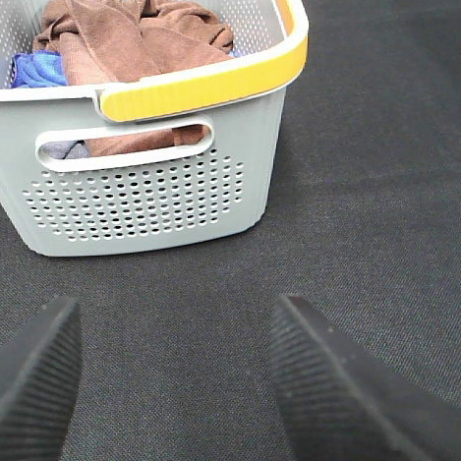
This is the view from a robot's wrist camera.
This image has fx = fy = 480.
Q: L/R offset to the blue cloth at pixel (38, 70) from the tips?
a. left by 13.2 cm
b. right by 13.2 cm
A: a
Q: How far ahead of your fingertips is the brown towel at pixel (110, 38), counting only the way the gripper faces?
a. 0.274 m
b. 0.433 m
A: b
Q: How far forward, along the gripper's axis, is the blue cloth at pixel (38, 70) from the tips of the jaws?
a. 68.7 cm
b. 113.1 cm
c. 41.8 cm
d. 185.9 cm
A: c
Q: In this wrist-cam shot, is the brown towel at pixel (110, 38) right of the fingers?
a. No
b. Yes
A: a
